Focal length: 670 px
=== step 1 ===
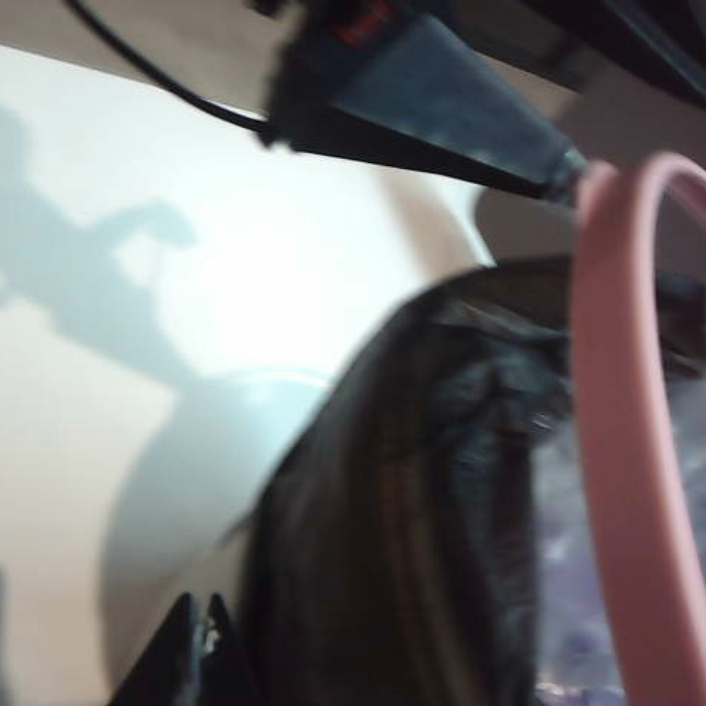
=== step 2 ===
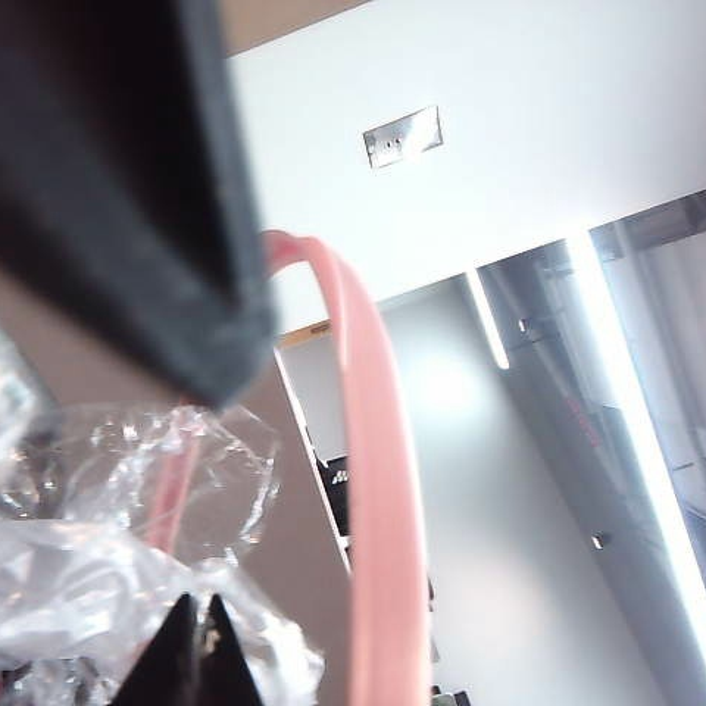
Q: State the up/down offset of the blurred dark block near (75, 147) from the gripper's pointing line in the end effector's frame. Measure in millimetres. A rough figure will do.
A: 71 mm up.
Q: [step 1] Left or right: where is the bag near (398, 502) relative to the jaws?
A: Right.
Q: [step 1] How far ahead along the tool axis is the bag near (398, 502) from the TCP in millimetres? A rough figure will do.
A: Roughly 56 mm.
